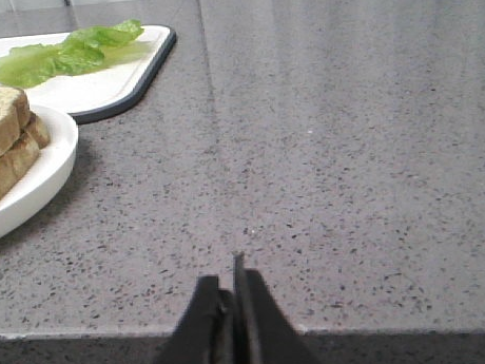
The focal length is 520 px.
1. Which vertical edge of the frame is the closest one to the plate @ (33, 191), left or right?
left
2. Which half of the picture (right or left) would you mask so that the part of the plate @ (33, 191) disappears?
left
